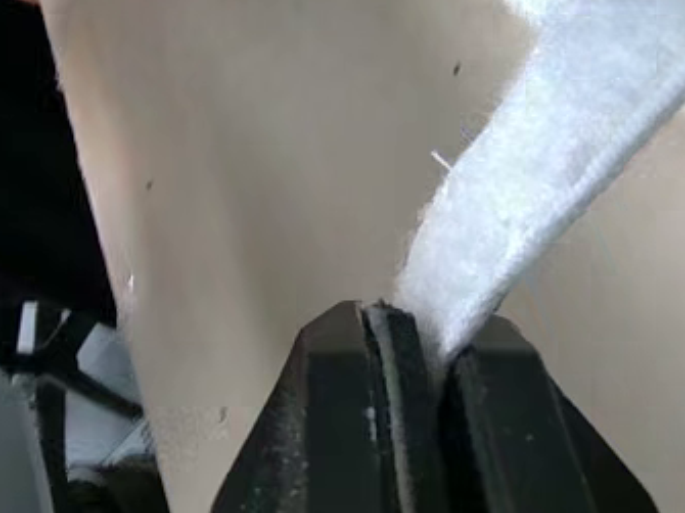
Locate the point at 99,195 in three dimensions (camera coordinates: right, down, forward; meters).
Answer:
(-0.076, -0.019, 0.250)

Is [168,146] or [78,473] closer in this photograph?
[168,146]

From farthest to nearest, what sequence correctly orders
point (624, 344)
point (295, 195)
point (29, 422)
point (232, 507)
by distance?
point (29, 422), point (295, 195), point (624, 344), point (232, 507)

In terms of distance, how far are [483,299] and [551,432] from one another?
1.3 centimetres

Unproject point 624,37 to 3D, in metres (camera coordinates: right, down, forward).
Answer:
(0.025, -0.019, 0.072)

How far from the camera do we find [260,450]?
0.216ft

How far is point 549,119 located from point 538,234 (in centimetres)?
1.0

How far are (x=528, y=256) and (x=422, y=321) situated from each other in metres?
0.01

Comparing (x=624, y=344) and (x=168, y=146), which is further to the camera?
(x=168, y=146)

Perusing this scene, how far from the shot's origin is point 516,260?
7.2cm

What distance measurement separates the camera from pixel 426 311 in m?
0.08

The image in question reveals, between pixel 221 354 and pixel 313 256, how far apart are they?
3.6 cm

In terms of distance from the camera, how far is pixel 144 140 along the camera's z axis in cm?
24.0

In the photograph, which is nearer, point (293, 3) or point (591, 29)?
point (591, 29)

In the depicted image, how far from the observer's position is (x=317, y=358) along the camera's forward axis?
7.1cm

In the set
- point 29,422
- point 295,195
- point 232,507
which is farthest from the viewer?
point 29,422

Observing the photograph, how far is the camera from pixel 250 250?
7.76 inches

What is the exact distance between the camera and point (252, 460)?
0.215ft

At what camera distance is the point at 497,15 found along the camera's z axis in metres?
0.16

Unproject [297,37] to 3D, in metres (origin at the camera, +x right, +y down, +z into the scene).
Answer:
(-0.011, -0.055, 0.202)

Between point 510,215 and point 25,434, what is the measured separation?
0.719 ft

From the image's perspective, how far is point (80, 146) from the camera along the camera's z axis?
10.45 inches
